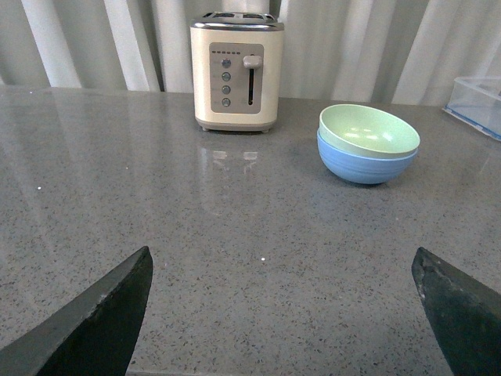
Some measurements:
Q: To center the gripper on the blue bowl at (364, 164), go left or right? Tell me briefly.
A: right
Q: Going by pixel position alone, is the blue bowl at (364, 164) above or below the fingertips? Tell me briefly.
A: In the frame, the blue bowl at (364, 164) is above the fingertips.
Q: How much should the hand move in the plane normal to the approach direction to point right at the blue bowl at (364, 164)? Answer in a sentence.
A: In the tool frame, pointing the fingers straight at the blue bowl at (364, 164) calls for a shift of 0.134 metres to the right and 0.095 metres down.
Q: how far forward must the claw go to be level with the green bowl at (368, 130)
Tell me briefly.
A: The green bowl at (368, 130): 0.391 metres.
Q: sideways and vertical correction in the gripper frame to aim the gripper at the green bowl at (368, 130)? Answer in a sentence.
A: It's 0.176 metres to the right and 0.090 metres down in the gripper's frame.
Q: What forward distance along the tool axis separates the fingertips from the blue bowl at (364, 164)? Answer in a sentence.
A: The blue bowl at (364, 164) is 0.276 metres ahead.
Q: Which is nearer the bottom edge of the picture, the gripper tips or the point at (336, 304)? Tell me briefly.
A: The point at (336, 304) is closer to the bottom edge than the gripper tips.
